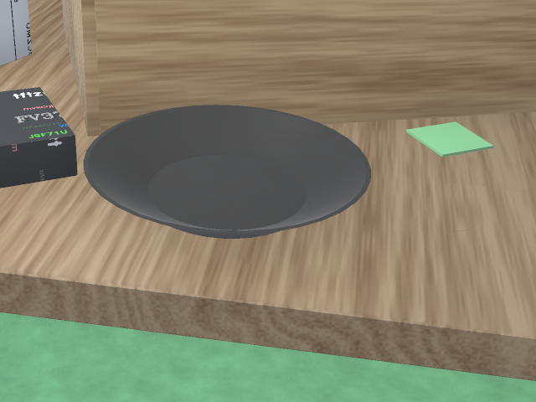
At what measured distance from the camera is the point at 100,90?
592 millimetres

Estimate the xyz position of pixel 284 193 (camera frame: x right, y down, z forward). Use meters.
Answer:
(0.010, -0.004, 0.542)

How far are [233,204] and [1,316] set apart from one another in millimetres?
1545

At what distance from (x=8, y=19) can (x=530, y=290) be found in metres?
0.477

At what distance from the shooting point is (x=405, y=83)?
2.147 ft

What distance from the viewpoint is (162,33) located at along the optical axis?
0.584 meters

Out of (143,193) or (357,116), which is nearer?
(143,193)

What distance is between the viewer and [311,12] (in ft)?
1.988

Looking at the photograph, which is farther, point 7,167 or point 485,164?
point 485,164

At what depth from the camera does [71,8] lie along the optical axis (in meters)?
0.673

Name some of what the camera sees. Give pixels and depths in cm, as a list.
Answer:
- tile (449, 139): 63.6 cm

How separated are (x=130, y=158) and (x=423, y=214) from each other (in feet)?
0.624

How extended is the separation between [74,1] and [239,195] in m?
0.208

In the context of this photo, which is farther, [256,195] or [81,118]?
[81,118]

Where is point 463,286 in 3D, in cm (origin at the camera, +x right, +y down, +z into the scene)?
(10.7, 4.7, 46.8)

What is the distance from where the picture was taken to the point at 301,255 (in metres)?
0.487

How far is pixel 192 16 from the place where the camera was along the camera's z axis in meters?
0.584

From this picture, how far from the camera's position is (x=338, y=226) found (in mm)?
518
